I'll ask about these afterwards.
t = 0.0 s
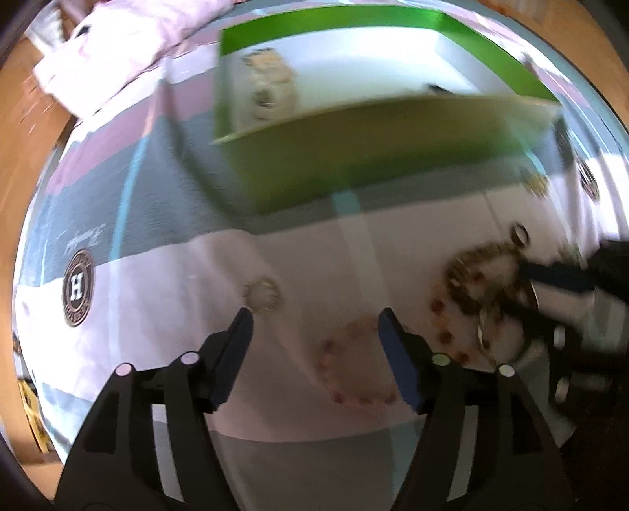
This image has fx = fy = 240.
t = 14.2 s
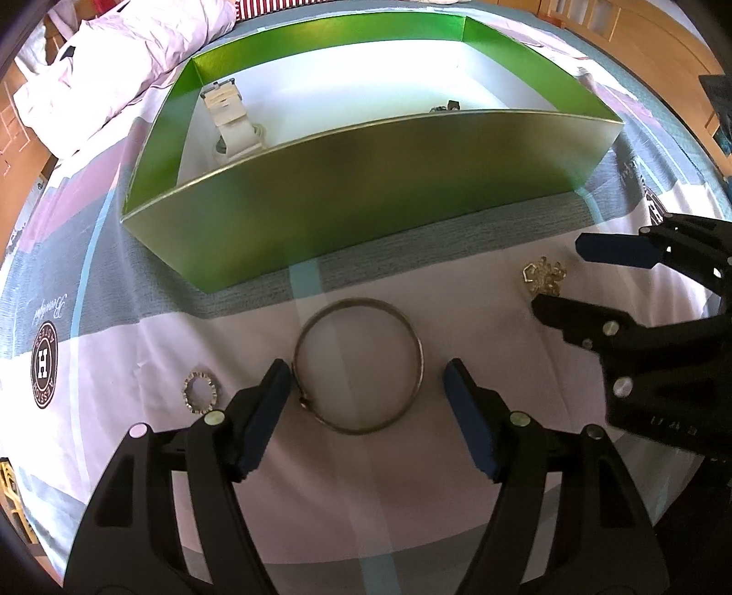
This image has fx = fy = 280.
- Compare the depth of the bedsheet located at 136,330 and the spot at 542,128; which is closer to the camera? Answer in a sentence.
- The nearer to the camera, of the bedsheet located at 136,330 and the spot at 542,128, is the spot at 542,128.
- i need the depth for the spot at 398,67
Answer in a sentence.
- The camera sees the spot at 398,67 at a depth of 0.220 metres.
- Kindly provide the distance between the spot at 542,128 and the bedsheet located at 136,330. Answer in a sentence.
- The 3D distance between the spot at 542,128 and the bedsheet located at 136,330 comes to 0.243 metres.
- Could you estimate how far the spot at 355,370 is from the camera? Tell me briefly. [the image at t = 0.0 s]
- The depth at the spot at 355,370 is 0.120 metres.
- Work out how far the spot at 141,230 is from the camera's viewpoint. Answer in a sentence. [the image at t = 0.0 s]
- The image puts the spot at 141,230 at a depth of 0.165 metres.
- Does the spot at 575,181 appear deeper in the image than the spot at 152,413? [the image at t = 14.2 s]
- Yes
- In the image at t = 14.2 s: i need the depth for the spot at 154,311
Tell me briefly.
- The depth of the spot at 154,311 is 0.127 metres.
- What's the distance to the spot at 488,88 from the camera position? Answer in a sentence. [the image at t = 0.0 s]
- Judging by eye, the spot at 488,88 is 0.173 metres from the camera.
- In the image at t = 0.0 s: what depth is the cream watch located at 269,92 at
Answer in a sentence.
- The cream watch located at 269,92 sits 0.146 metres from the camera.
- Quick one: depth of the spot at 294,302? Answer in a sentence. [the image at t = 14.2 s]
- From the lens, the spot at 294,302 is about 0.133 metres away.
